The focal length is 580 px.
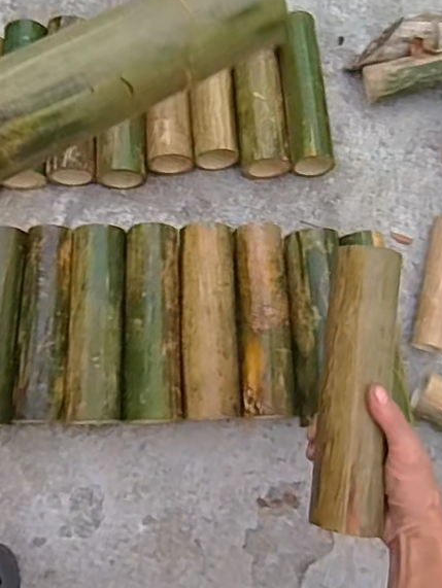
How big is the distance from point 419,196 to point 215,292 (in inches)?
13.20

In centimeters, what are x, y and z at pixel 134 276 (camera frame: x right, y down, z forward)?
(-10.7, -2.3, 72.7)

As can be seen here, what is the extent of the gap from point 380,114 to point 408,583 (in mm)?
618

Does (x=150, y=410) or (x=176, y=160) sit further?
(x=176, y=160)

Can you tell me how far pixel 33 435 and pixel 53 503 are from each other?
81mm

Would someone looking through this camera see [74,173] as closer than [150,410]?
No

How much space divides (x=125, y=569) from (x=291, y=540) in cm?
19.1

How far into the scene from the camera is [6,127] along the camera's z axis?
0.985 feet

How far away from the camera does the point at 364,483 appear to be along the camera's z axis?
1.623 ft

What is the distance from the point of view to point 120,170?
764 millimetres

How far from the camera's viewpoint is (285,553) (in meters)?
0.71

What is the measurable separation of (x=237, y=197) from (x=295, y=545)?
44.3 centimetres

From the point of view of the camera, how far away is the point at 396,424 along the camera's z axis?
489 mm

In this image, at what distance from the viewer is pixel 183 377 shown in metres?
0.70

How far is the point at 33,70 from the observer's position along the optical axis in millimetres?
299

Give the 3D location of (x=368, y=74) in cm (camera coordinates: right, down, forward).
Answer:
(21.4, -31.9, 81.5)

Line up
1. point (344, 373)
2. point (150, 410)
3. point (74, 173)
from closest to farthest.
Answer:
point (344, 373) < point (150, 410) < point (74, 173)

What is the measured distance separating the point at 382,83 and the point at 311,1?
8.50 inches

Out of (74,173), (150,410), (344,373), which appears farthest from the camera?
(74,173)

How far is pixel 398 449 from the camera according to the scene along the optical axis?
1.609ft

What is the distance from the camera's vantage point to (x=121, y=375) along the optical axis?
70.2 centimetres

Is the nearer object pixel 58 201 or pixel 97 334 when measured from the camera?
pixel 97 334

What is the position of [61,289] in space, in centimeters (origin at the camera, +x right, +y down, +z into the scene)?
(-19.9, -0.7, 73.3)
